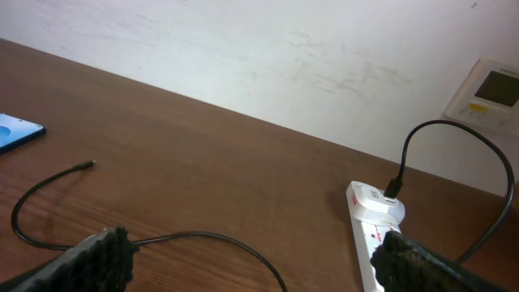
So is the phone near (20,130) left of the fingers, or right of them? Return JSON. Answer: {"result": "left"}
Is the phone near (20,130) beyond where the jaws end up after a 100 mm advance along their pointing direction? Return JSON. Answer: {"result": true}
